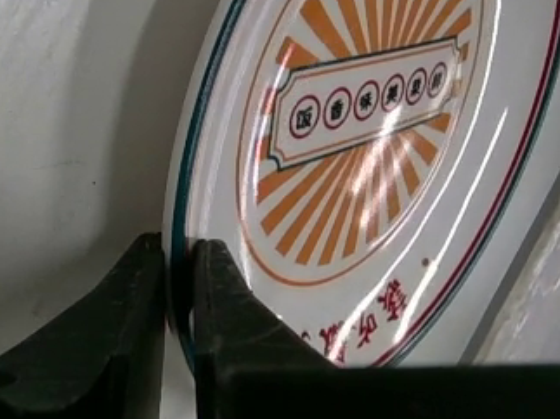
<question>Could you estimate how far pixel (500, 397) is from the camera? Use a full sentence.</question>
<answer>In camera coordinates, pixel (500, 397) has a depth of 3.4 centimetres.</answer>
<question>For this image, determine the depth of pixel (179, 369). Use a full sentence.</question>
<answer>The range from the camera to pixel (179, 369) is 16.7 centimetres.</answer>
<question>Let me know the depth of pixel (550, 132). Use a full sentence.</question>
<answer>In this image, the depth of pixel (550, 132) is roughly 32.5 centimetres.</answer>
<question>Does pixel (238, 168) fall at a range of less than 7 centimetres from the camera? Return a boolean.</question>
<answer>false</answer>
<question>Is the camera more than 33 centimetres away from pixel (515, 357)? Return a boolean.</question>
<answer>true</answer>
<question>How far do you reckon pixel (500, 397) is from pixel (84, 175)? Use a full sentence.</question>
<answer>The 3D distance between pixel (500, 397) and pixel (84, 175) comes to 10.6 centimetres.</answer>
